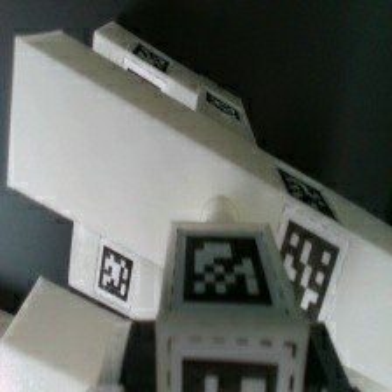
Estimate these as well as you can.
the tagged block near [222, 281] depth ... 6.6 centimetres
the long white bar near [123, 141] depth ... 9.5 centimetres
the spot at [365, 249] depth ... 10.1 centimetres
